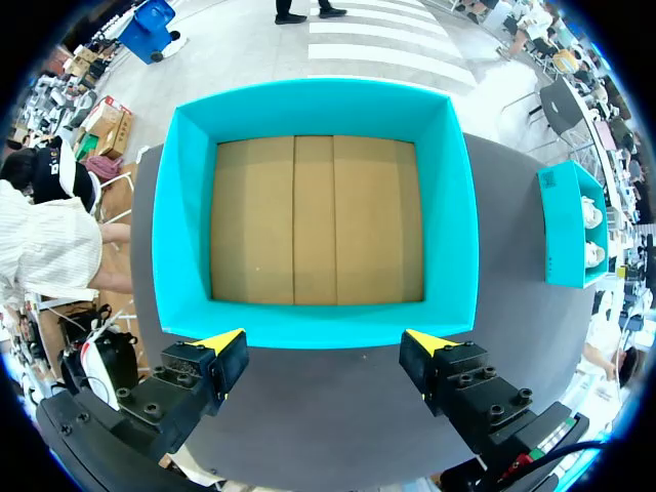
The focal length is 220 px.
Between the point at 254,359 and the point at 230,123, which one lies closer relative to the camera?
the point at 230,123

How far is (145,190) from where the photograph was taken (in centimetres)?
33.3

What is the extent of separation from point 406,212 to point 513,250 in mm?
282

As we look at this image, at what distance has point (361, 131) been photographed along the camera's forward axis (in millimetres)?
314

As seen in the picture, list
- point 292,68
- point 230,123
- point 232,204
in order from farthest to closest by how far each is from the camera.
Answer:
point 292,68
point 232,204
point 230,123

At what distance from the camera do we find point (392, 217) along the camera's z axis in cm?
33.2

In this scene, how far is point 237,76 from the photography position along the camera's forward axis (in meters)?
1.065

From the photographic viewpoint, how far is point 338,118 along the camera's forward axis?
279 mm

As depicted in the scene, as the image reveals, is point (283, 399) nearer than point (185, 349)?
No

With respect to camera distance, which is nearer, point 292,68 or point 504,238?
point 504,238

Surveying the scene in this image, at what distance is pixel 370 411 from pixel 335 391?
95 millimetres

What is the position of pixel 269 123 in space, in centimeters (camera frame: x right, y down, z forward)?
(-8.8, -19.7, 28.6)

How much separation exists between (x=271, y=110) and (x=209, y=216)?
200 mm

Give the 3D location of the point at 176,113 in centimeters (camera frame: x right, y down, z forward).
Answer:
(-20.2, -18.7, 19.7)

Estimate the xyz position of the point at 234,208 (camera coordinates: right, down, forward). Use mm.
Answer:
(-151, -70, 330)

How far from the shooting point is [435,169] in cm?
27.4

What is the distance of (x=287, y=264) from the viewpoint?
33.1cm

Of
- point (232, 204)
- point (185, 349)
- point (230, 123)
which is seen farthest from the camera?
point (232, 204)

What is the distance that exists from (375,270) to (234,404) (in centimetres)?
39.3

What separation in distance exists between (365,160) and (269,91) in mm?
188

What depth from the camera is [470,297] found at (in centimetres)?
20.3

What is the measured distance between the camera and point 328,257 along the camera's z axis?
0.331 m

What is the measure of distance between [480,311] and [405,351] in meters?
0.363
